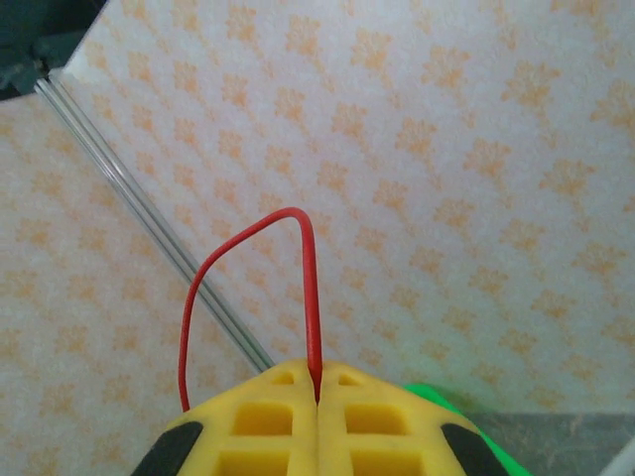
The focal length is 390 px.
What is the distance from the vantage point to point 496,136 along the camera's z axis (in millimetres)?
471

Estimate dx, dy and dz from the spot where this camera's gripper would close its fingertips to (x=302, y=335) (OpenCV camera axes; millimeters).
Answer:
(-43, 185, 751)

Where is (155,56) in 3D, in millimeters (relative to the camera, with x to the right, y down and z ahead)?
(-268, -288, 619)

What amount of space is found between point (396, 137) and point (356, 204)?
128 mm

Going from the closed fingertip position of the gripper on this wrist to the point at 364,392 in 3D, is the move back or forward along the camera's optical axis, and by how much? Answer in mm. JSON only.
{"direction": "back", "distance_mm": 19}

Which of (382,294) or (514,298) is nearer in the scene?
(514,298)

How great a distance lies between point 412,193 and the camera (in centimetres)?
55.8

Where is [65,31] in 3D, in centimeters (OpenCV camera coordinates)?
(-238.7, -190.2, 358.8)

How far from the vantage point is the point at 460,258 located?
0.58 m

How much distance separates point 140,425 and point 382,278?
52.2 centimetres

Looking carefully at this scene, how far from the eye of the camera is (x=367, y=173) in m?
0.57

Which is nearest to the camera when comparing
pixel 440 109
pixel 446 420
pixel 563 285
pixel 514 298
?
pixel 446 420

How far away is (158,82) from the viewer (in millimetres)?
644

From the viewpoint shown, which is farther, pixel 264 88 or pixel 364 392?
pixel 264 88

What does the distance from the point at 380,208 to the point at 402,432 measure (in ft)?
1.76

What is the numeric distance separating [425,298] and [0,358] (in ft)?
2.21

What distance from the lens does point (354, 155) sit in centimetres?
56.5

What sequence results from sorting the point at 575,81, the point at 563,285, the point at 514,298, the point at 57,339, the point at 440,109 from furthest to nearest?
the point at 57,339, the point at 514,298, the point at 563,285, the point at 440,109, the point at 575,81

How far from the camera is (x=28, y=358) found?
613 mm

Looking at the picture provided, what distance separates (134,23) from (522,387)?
872 millimetres

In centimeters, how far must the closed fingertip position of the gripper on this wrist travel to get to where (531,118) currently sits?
45.9

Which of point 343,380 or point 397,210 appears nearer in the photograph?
point 343,380

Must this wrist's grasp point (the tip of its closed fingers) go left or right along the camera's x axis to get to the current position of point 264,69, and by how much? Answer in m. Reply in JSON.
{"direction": "left", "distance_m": 0.082}

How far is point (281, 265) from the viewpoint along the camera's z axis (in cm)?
75.5

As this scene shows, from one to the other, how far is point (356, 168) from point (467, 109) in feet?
0.57

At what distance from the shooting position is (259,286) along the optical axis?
0.82 metres

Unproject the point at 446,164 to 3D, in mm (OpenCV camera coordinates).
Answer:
(167, -94, 514)
